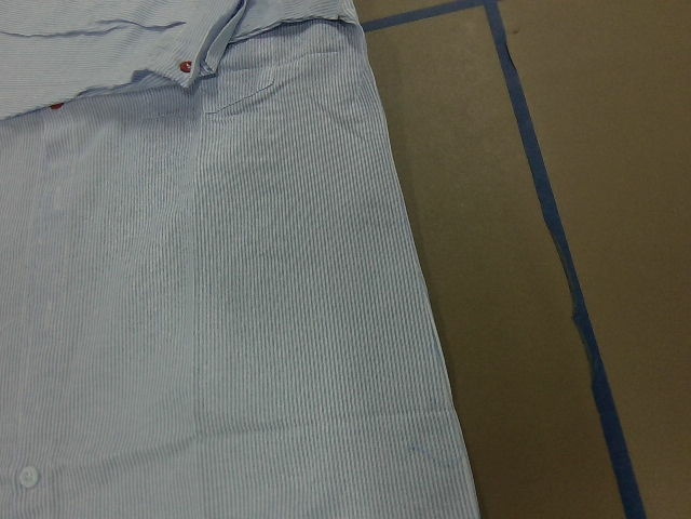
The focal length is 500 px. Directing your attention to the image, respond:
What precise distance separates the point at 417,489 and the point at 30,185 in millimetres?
366

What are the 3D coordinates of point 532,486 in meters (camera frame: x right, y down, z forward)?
(0.101, 0.124, 0.272)

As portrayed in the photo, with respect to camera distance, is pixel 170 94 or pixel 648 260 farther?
pixel 170 94

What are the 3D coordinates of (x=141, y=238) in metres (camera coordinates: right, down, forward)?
(-0.149, -0.014, 0.363)

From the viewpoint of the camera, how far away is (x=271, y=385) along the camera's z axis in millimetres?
312

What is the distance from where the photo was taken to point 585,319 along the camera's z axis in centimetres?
29.6

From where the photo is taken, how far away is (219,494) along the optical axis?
0.969 ft

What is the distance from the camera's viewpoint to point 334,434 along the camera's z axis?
0.296 metres

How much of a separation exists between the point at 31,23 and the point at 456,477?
523 mm

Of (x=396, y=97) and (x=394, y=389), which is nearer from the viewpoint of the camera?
(x=394, y=389)

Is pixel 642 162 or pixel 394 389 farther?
pixel 642 162

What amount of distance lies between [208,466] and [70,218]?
0.215m

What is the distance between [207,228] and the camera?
14.01 inches

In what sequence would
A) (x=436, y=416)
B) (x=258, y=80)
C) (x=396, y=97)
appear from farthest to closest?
1. (x=258, y=80)
2. (x=396, y=97)
3. (x=436, y=416)

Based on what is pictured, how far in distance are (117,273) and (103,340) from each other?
0.048 metres

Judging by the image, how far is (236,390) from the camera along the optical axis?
314 mm

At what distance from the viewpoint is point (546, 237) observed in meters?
0.316

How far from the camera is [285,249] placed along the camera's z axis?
342 mm

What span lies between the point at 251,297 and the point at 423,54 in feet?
0.732

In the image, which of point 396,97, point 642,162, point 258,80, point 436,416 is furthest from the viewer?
point 258,80

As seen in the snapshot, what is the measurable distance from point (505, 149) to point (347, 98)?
4.81 inches

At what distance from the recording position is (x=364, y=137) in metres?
0.360

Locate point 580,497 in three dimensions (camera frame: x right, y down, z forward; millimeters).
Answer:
(125, 128, 266)
